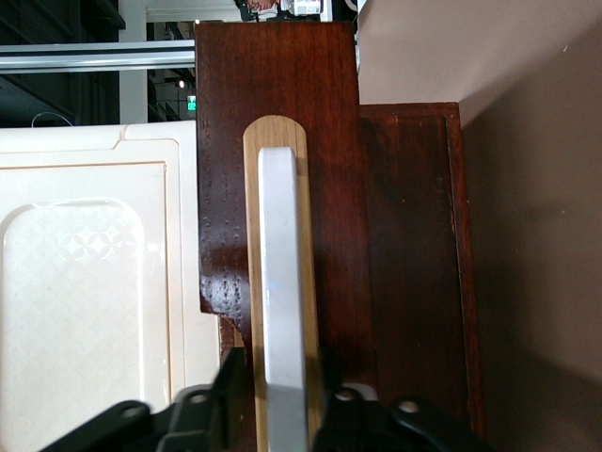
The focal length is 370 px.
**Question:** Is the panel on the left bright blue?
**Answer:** No, it's white.

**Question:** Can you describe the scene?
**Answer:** A long white bar on a light wooden strip lies in front of dark reddish-brown wooden furniture, with black gripper fingers at the bottom edge. A glossy white panel with raised molding is on the left and a plain brownish wall is on the right. A shiny metal bar and a dark, cluttered background show at the top left.

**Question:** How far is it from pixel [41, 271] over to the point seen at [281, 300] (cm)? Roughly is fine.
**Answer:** They're about 26 cm apart.

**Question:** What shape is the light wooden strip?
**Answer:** Long and narrow with a rounded top end.

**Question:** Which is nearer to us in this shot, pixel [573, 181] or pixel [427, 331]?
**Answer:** That's pixel [573, 181].

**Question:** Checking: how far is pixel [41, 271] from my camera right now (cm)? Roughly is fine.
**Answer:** 29 cm or so.

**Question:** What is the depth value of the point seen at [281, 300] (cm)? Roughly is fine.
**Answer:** About 14 cm from the camera.

